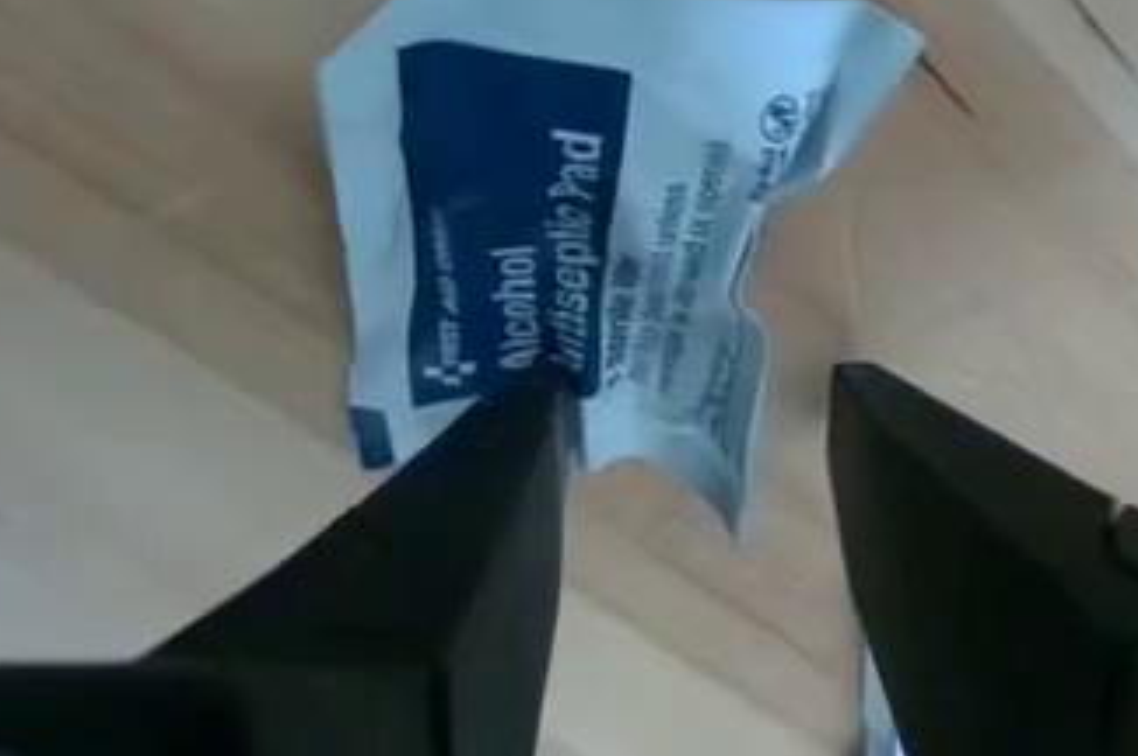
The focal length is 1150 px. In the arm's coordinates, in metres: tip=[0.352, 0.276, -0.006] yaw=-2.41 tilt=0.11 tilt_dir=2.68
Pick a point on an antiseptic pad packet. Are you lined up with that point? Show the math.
Antiseptic pad packet: pixel (586, 257)
Spot straight below the gripper: (722, 426)
Gap right in the image ≈ -0.012 m
Gap up in the image ≈ 0.021 m
Image right, in the arm's axes = (cos(yaw), sin(yaw)) = (cos(-2.41), sin(-2.41)) = (-0.744, -0.668)
Image up, in the arm's axes = (-sin(yaw), cos(yaw)) = (0.668, -0.744)
Move = gap right × image right + gap up × image up = -0.012 × (-0.744, -0.668) + 0.021 × (0.668, -0.744) = (0.023, -0.008) m
Goal = tip + move = (0.352, 0.276) + (0.023, -0.008) = (0.375, 0.268) m
Length of the move = √(0.023² + (-0.008)²) = 0.024 m
Lined up (within 0.02 m)? 0.024 ≥ 0.02, so no
